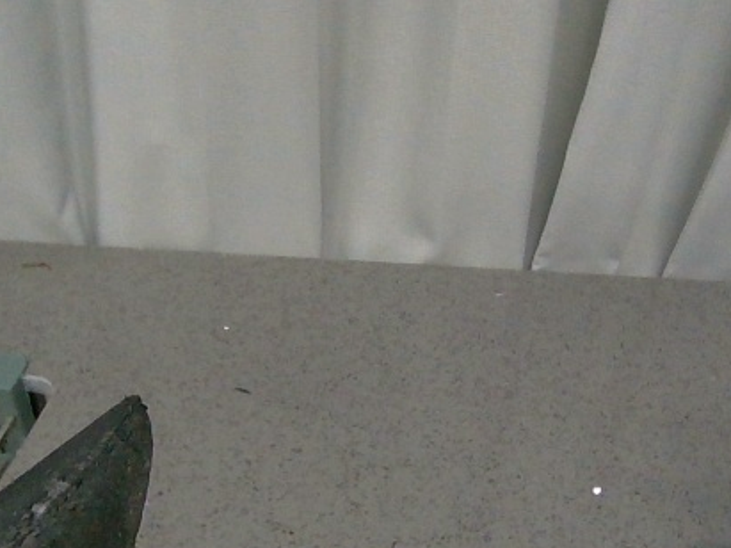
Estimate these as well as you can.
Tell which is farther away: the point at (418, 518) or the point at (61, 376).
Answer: The point at (61, 376)
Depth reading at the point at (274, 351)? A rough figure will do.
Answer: 0.55 meters
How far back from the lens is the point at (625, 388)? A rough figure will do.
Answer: 0.53 meters
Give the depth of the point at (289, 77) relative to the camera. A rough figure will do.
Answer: 0.58 meters
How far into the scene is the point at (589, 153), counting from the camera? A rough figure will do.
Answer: 0.60 meters
